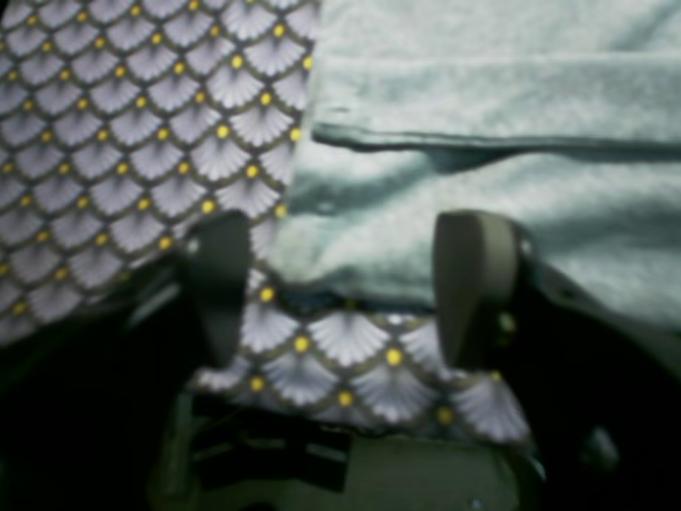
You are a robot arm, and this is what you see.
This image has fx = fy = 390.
Estimate the camera's range to the surface at [670, 33]. Measure in m. Roughly is fine. Reply in plain English. Answer: I'd estimate 0.16m.
Estimate the camera's range to the surface at [265, 248]. Measure in m. Roughly is fine. Reply in plain English. Answer: I'd estimate 0.18m.
Estimate the camera's range to the surface at [608, 108]. Measure in m. Roughly is fine. Reply in plain English. Answer: I'd estimate 0.15m.
